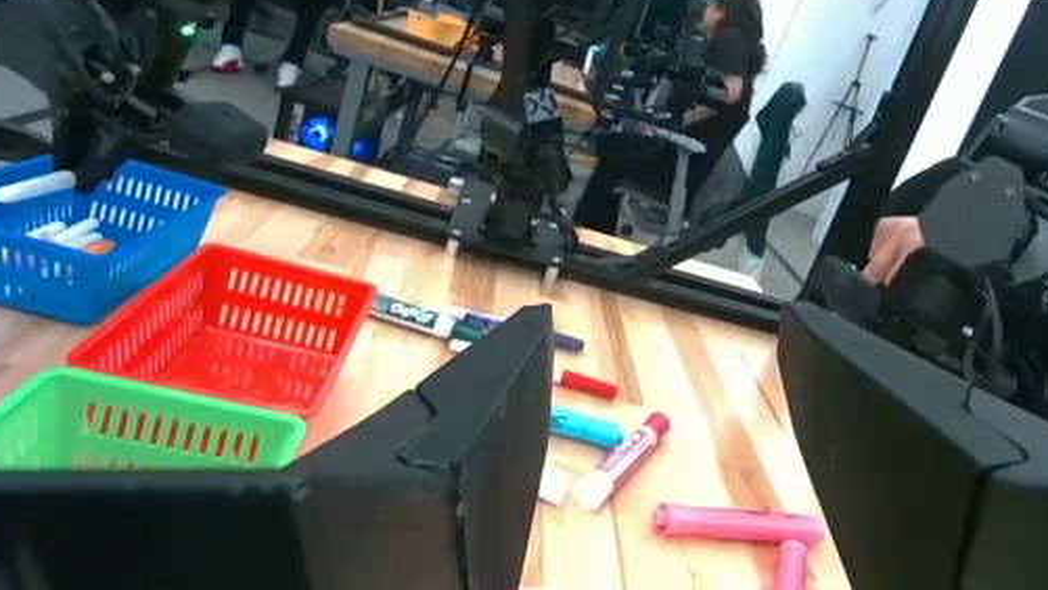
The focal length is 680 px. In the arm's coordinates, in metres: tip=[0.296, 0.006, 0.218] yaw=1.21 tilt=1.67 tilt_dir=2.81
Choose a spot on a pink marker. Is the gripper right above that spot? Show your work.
Pink marker: pixel (599, 484)
Going straight down, the gripper lands: below the picture
Error right in the picture ≈ 0.040 m
Error up in the picture ≈ 0.263 m
Picture right, in the arm's axes = (cos(yaw), sin(yaw)) = (cos(1.21), sin(1.21)) = (0.353, 0.936)
Picture up, in the arm's axes = (-sin(yaw), cos(yaw)) = (-0.936, 0.353)
Move = error right · picture right + error up · picture up = 0.040 · (0.353, 0.936) + 0.263 · (-0.936, 0.353) = (-0.232, 0.130) m
New position = tip + move = (0.296, 0.006) + (-0.232, 0.130) = (0.064, 0.136) m
Distance to move = √((-0.232)² + 0.130²) = 0.266 m
Lined up (within 0.02 m)? 0.266 ≥ 0.02, so no
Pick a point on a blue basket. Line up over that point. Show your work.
Blue basket: pixel (17, 273)
Going straight down, the gripper lands: below the picture
Error right in the picture ≈ -0.320 m
Error up in the picture ≈ 0.264 m
Picture right, in the arm's axes = (cos(yaw), sin(yaw)) = (cos(1.21), sin(1.21)) = (0.353, 0.936)
Picture up, in the arm's axes = (-sin(yaw), cos(yaw)) = (-0.936, 0.353)
Move = error right · picture right + error up · picture up = -0.320 · (0.353, 0.936) + 0.264 · (-0.936, 0.353) = (-0.360, -0.206) m
New position = tip + move = (0.296, 0.006) + (-0.360, -0.206) = (-0.064, -0.200) m
Distance to move = √((-0.360)² + (-0.206)²) = 0.415 m
Lined up to begin with (within 0.02 m)? 0.415 ≥ 0.02, so no
